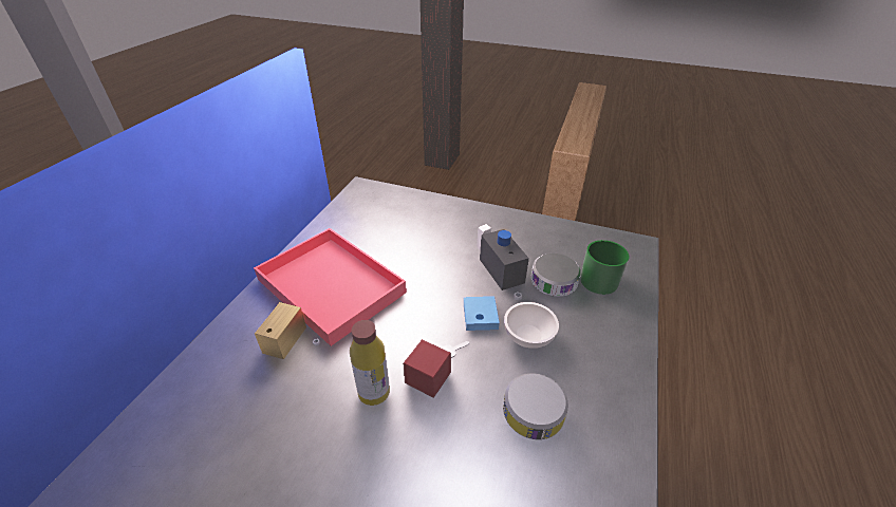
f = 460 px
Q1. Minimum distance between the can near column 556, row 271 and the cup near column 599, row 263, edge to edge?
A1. 0.006m.

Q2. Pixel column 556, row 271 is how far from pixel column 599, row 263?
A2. 0.075m.

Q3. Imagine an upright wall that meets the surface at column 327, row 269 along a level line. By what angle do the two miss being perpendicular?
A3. 0 deg.

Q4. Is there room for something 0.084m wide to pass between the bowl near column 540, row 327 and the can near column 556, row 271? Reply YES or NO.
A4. NO.

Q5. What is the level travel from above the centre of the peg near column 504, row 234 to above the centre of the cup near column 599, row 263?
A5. 0.181m.

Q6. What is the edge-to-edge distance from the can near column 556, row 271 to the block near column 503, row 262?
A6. 0.012m.

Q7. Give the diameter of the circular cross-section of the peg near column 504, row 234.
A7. 0.024m.

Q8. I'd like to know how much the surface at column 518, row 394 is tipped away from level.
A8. 0 deg.

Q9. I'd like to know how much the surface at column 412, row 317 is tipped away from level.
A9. 0 deg.

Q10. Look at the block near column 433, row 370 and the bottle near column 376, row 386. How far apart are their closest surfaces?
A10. 0.022m.

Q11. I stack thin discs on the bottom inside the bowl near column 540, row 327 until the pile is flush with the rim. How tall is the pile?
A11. 0.031m.

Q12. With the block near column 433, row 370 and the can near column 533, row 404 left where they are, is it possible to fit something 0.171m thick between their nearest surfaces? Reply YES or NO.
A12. NO.

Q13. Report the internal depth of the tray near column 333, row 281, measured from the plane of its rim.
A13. 0.025m.

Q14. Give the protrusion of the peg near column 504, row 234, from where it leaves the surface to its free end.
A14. 0.018m.

